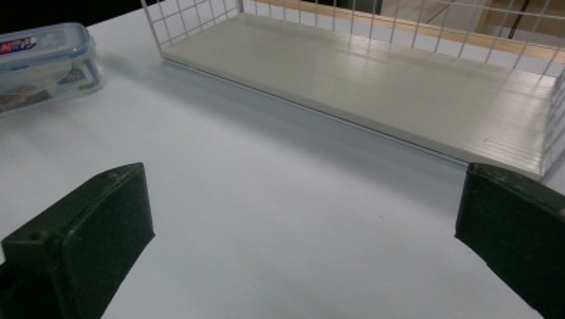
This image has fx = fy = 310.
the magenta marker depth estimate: can't see any magenta marker
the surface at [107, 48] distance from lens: 17.0 inches
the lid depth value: 12.7 inches
